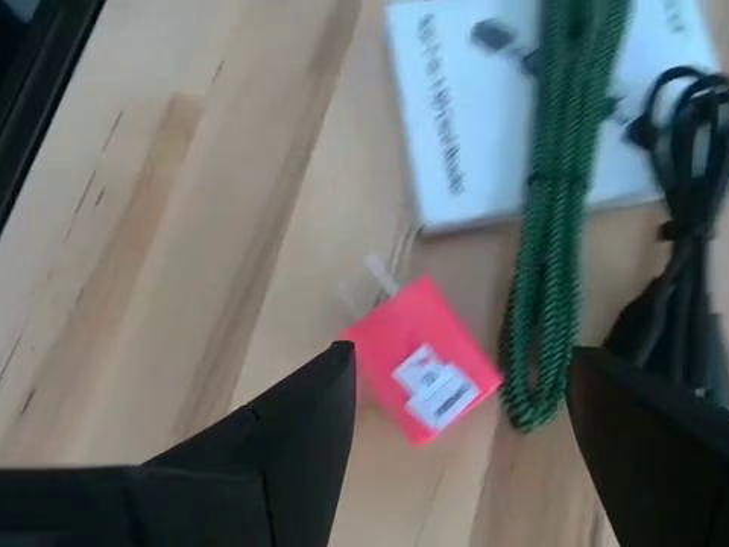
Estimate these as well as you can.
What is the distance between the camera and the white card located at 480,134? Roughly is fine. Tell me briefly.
Around 163mm.
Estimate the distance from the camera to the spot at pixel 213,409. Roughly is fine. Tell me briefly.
Close to 166mm.
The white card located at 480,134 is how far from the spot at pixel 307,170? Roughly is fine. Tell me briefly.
Looks like 63mm.
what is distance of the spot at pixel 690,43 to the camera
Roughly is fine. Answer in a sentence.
The depth is 164mm.
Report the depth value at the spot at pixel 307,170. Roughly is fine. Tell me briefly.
Close to 180mm.
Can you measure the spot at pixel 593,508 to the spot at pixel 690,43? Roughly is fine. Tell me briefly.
Close to 166mm.
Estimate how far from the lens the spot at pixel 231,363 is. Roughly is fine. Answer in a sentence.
It's 169mm away.
